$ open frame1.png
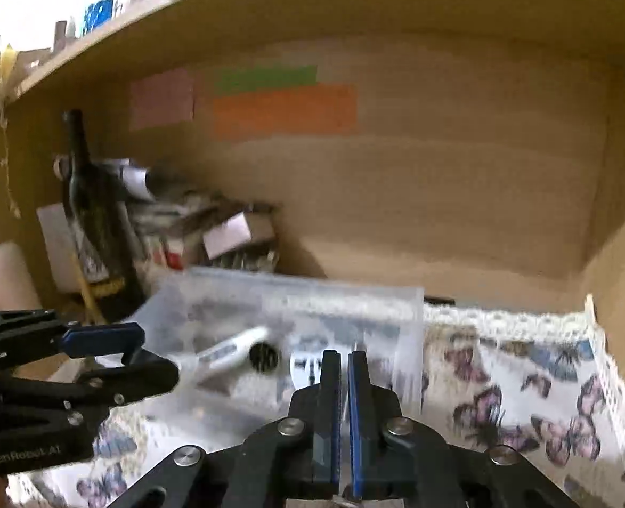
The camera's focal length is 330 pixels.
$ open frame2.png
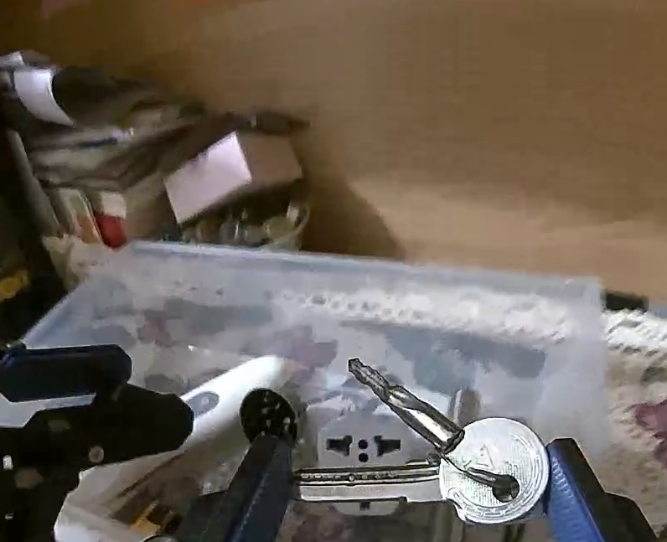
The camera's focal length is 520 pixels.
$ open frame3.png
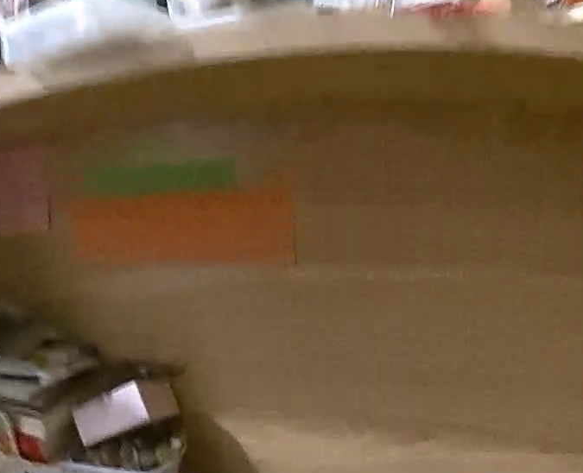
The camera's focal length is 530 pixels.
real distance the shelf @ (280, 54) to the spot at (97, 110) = 17.2 centimeters
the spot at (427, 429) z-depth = 44.2 centimeters
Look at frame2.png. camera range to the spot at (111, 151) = 31.2 centimeters
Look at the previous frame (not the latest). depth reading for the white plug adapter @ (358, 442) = 18.6 centimeters
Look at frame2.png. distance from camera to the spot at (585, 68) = 27.1 centimeters
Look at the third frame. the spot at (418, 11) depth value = 20.2 centimeters
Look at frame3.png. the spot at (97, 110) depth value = 33.8 centimeters
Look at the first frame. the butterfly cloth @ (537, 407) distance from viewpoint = 22.0 centimeters
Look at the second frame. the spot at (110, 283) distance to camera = 27.8 centimeters
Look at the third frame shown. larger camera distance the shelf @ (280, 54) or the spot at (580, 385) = The spot at (580, 385)
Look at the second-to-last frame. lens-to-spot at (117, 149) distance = 31.3 centimeters
